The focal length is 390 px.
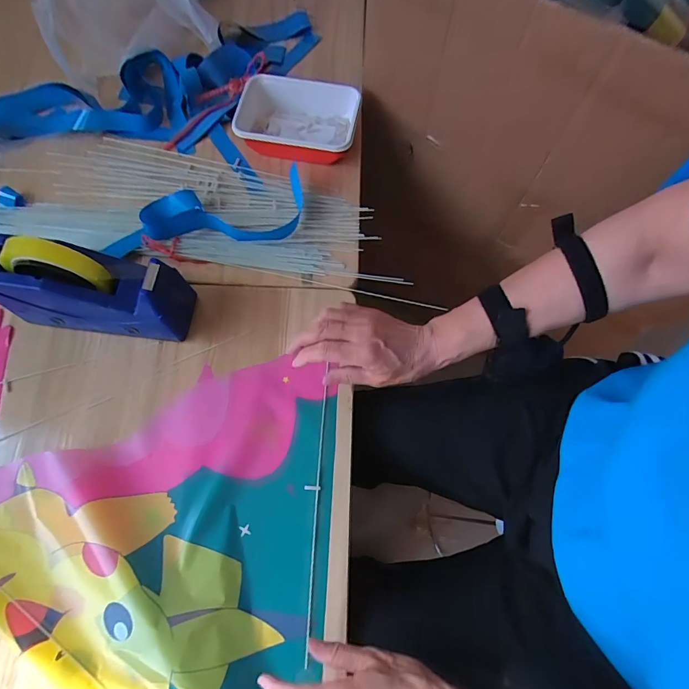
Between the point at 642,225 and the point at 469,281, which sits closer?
the point at 642,225

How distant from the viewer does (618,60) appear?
438 mm

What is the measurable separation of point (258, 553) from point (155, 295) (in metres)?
0.298

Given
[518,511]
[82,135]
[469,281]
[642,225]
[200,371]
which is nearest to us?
[642,225]

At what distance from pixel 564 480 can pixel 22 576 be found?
1.829 feet

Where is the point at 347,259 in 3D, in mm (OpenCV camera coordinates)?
(4, -110, 539)

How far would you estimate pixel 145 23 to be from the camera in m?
0.660

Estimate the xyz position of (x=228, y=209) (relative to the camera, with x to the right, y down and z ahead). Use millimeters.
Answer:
(-161, -184, 568)

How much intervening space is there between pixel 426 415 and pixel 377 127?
45.3cm

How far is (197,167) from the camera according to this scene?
595 mm

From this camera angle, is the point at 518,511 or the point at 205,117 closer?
the point at 518,511

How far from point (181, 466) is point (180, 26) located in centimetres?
66.5

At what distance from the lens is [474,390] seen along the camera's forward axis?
1.532 ft

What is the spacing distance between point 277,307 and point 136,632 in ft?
1.250

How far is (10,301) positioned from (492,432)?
1.868 feet

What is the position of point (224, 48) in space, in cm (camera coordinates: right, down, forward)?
(-18.5, -45.2, 65.5)

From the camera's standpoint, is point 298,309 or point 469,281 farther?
point 469,281

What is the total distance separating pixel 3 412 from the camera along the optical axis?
1.500ft

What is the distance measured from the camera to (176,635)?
0.355 meters

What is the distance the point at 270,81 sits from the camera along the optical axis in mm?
617

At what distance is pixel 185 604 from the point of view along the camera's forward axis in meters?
0.369

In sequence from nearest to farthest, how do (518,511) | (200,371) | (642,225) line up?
(642,225)
(518,511)
(200,371)

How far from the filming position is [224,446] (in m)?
0.445
